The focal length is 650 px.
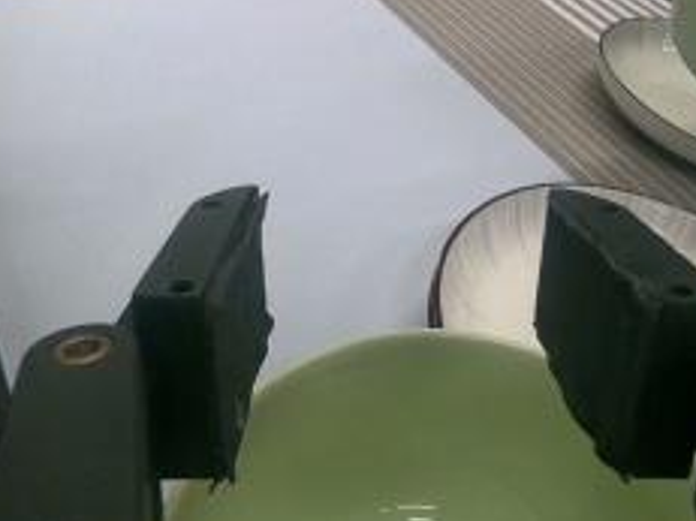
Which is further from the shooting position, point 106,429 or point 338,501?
point 338,501

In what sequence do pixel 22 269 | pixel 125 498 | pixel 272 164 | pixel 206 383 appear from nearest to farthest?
pixel 125 498, pixel 206 383, pixel 22 269, pixel 272 164

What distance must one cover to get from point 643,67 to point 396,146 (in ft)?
0.719

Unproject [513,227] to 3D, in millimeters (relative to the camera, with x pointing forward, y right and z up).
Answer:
(286, 73, 15)

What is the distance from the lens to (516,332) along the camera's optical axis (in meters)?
0.265

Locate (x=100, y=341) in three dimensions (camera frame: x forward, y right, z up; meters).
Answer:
(0.075, -0.028, -0.009)

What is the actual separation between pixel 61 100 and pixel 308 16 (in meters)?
0.185

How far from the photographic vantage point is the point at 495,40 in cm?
47.4

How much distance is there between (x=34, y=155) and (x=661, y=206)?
293mm

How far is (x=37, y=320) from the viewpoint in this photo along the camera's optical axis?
0.243 m

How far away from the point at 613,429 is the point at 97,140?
0.958 ft

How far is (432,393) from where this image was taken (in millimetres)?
167

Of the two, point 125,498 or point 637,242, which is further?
point 637,242

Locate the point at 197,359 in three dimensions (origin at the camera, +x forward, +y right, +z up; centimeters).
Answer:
(7.9, -1.8, -1.2)

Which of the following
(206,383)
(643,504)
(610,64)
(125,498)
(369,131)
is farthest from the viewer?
(610,64)

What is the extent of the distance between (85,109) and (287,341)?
0.173 metres

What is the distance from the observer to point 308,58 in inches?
16.07

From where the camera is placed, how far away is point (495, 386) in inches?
6.49

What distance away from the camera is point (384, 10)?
0.474m

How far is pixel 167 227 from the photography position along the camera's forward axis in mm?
287

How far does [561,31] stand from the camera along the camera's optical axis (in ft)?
1.661

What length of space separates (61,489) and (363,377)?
0.108 m

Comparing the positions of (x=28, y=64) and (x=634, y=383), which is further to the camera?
(x=28, y=64)
